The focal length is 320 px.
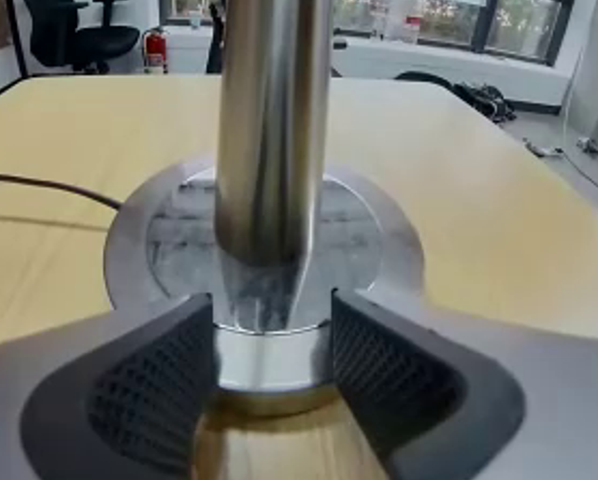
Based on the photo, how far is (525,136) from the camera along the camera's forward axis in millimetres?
2085

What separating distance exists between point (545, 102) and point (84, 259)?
3452mm

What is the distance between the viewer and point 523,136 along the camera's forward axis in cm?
208.0

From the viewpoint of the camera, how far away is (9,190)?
18.0cm

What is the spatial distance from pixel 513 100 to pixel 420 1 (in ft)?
4.063

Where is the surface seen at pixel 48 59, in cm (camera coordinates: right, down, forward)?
(-133.7, -86.9, 123.3)

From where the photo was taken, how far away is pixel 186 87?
1.136 ft

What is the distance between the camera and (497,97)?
1.658 m

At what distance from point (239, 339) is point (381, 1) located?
2.583 m

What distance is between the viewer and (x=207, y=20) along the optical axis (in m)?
1.914

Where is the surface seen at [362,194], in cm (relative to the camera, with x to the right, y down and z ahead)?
(3.5, -2.4, 17.5)

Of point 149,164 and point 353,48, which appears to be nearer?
point 149,164

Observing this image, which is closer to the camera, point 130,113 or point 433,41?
point 130,113

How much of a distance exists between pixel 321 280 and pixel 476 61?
8.951ft

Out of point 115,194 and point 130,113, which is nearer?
point 115,194

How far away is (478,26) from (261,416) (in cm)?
305.4

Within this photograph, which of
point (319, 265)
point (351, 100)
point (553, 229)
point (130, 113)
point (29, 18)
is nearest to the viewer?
point (319, 265)

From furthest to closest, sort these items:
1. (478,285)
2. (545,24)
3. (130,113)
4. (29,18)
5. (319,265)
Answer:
1. (545,24)
2. (29,18)
3. (130,113)
4. (478,285)
5. (319,265)

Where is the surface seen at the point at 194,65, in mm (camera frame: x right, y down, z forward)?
(-720, -1167, 1914)

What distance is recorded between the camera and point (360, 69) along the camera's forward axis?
206.0cm

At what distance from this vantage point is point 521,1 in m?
1.980

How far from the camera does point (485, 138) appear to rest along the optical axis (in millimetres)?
310

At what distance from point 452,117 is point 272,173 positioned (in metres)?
0.327
